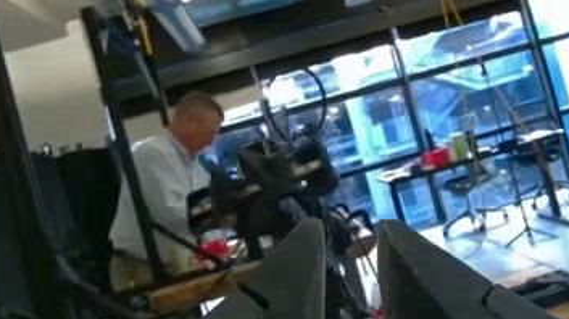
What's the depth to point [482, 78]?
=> Roughly 4.62 metres
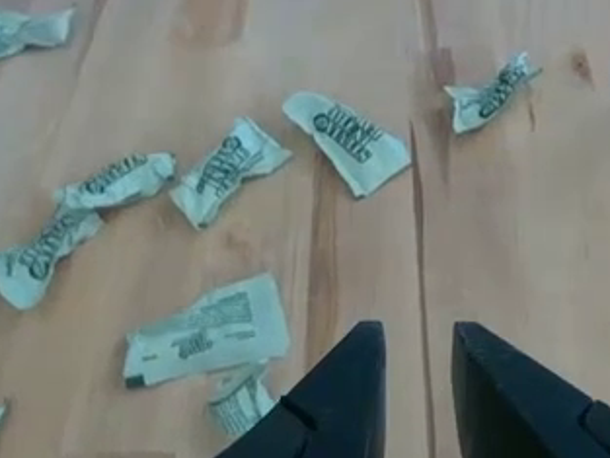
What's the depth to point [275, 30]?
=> Roughly 0.35 metres
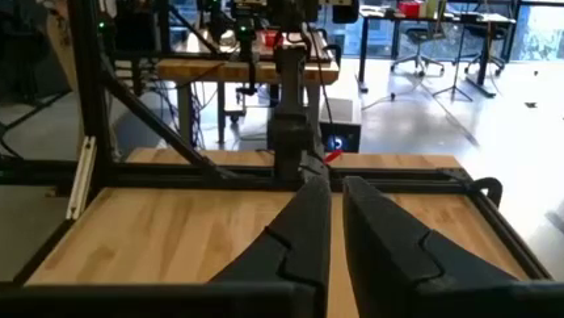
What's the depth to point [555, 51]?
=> Roughly 4.42 metres
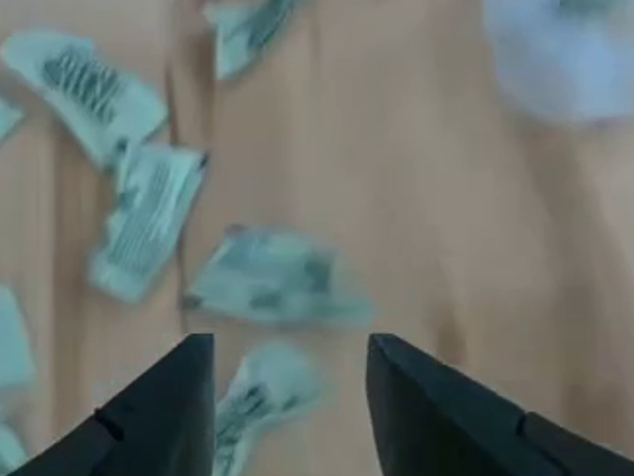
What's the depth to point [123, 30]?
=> Roughly 0.24 metres
